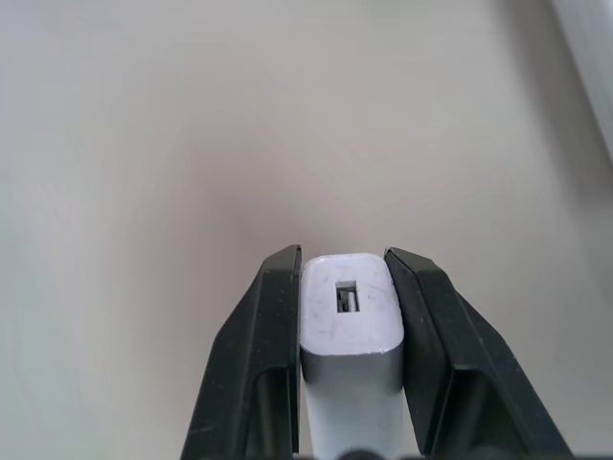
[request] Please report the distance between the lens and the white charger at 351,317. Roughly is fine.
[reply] 75 mm
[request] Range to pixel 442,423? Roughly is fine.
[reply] 64 mm
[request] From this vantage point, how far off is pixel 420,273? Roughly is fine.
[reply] 78 mm
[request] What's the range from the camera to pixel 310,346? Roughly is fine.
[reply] 71 mm
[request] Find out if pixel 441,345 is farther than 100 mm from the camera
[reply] no
